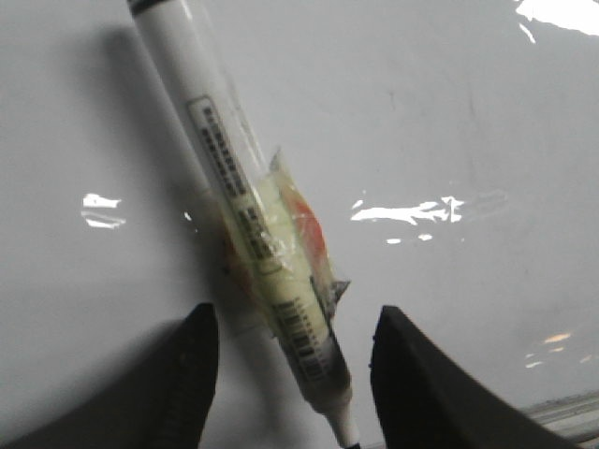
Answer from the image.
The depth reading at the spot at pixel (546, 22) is 0.201 m.
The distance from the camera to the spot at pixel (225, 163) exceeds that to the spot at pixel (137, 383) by 0.038 m.
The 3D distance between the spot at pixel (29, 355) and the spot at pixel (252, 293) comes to 0.061 m.
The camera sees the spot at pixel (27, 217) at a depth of 0.121 m.
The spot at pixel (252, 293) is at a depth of 0.132 m.
